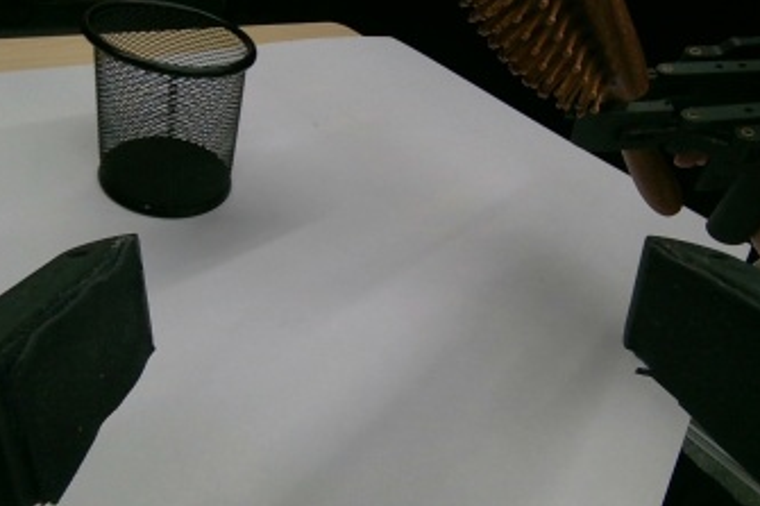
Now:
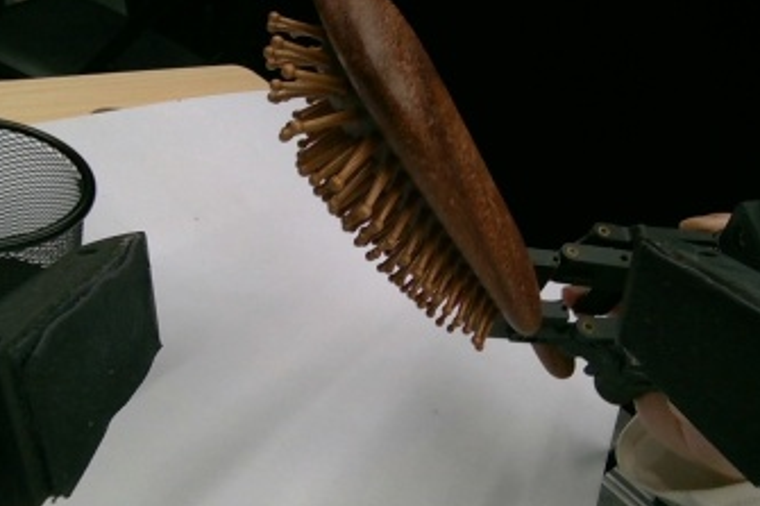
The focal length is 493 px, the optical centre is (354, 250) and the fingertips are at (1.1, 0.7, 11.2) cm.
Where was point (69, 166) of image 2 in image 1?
[232, 38]
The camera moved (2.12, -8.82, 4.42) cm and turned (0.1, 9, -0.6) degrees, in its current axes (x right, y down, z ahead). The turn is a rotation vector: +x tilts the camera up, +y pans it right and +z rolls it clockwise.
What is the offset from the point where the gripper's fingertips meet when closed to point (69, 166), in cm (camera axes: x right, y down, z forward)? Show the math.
Same point in image 1: (232, 38)
Lens distortion: small
Corrected for the turn = (232, 38) rotated by (-0.1, -9, 0.6) degrees = (148, 26)
Shift in y = 26 - 166 = -140 px
Pixels from centre = 26 - 250 = -224 px
Depth = (focal length * move down - pixels from centre * move ahead) / shift = (493 * (-8.82) - (-224) * 4.42) / (-140) = (-4348.26 - (-990.08)) / (-140) = -3358.18 / (-140) = 24.0 cm
Right of the camera = (x - centre x) * depth / focal length = (69 - 354) * 24.0 / 493 = -13.9 cm
Down from the camera = (y - centre y) * depth / focal length = (166 - 250) * 24.0 / 493 = -4.1 cm
Offset = (right, down, depth) - fingertips = (-13.9, -4.1, 24.0) - (1.1, 0.7, 11.2) = (-15.0, -4.8, 12.8) cm
Between the fingers? no
